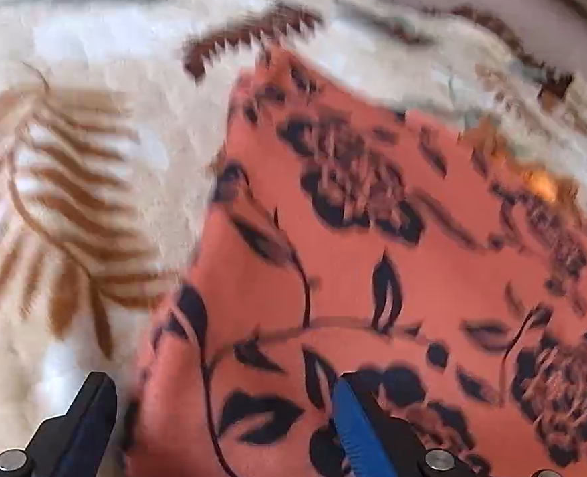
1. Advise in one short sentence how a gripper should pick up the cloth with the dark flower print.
Pinch a raised fold or edge of the cloth gently and lift it slowly, without catching the bedding beneath.
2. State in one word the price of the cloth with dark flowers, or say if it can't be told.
Unknown
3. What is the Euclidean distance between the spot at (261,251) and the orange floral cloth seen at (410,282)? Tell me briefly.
Approximately 2.5 inches.
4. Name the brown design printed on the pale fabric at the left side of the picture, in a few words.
A brown leafy frond pattern
